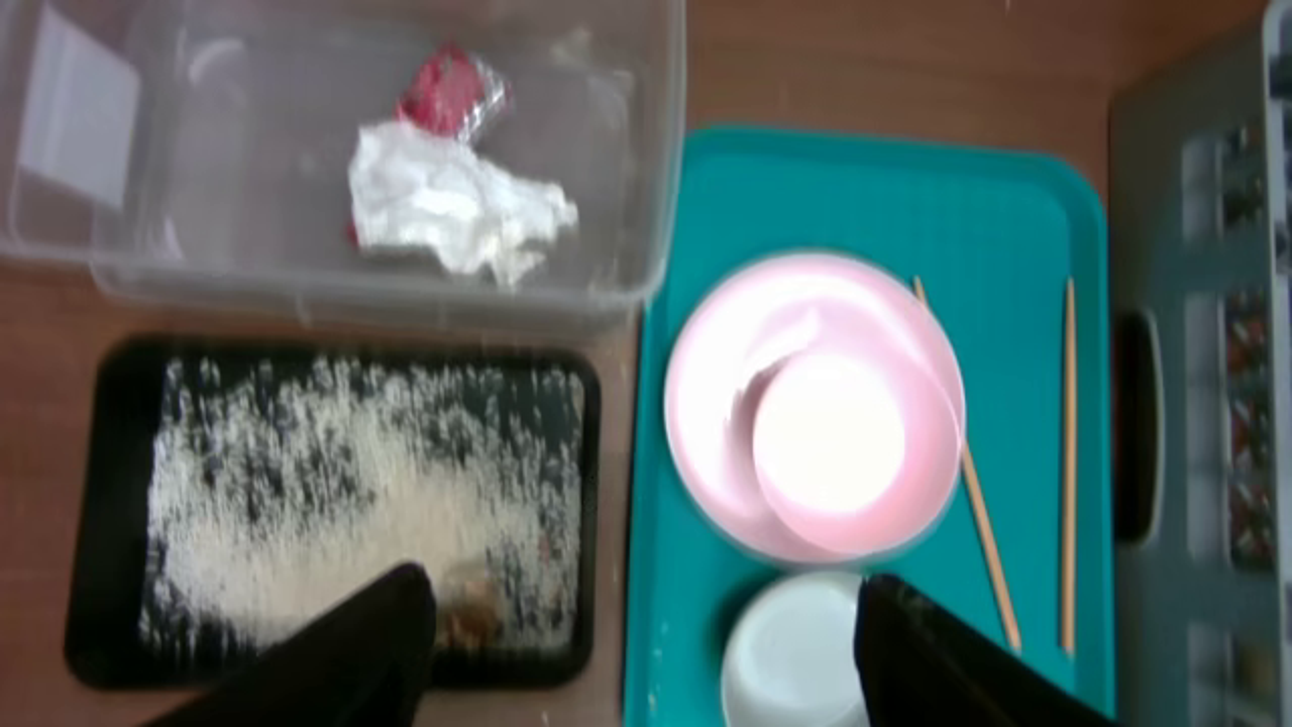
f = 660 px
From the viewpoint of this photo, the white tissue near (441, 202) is 364 mm away.
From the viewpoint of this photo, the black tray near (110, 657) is 363 mm away.
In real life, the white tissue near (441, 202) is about 120 mm long.
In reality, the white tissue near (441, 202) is 68 mm wide.
